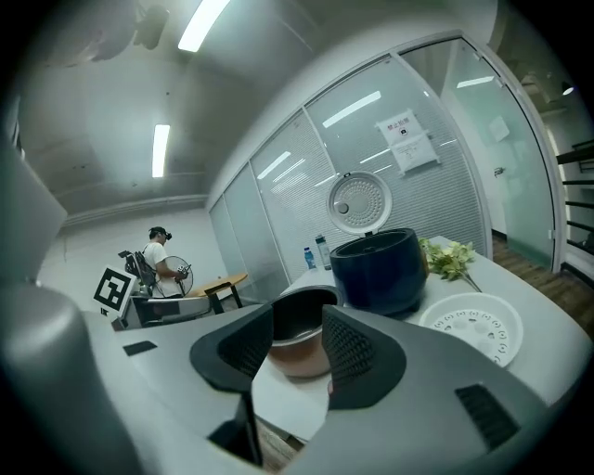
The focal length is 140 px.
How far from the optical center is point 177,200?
2652mm

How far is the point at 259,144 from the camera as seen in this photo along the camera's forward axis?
1.72 meters

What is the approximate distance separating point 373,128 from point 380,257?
124.4 cm

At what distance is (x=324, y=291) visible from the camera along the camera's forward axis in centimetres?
36.3

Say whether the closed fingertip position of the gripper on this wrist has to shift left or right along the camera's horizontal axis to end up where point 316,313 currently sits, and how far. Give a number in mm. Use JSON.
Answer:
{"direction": "right", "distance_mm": 68}

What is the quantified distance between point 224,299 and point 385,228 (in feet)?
11.96

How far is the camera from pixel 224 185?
250.8cm

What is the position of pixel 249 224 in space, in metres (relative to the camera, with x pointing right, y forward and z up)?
(-0.766, 2.239, 0.215)

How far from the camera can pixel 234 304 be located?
277.3 cm

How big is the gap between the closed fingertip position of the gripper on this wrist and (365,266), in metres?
0.26

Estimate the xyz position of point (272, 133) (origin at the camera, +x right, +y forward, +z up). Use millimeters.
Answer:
(-297, 1535, 1329)

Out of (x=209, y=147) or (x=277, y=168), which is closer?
(x=277, y=168)

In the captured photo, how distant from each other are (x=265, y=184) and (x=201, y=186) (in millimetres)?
2629

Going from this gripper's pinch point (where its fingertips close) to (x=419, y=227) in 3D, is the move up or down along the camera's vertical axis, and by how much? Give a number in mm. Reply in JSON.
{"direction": "up", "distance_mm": 128}

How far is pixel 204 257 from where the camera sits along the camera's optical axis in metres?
3.07

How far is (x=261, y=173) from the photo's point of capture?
6.007 ft

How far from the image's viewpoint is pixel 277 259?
197.7cm

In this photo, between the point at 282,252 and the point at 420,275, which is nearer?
the point at 420,275

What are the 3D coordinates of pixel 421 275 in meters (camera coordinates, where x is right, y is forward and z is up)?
(0.326, 0.283, -0.098)

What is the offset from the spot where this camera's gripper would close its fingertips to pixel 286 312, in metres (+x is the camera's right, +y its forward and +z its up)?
(-0.022, 0.291, -0.177)

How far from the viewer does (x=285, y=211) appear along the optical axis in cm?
170.4

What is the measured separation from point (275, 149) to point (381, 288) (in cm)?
185.7

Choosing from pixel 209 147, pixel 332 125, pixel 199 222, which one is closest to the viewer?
pixel 332 125

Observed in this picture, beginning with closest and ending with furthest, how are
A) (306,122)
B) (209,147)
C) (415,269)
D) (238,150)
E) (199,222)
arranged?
(415,269), (306,122), (238,150), (209,147), (199,222)

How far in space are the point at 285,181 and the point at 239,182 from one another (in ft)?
3.40

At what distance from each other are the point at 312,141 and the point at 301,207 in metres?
0.72

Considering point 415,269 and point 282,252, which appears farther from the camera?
point 282,252
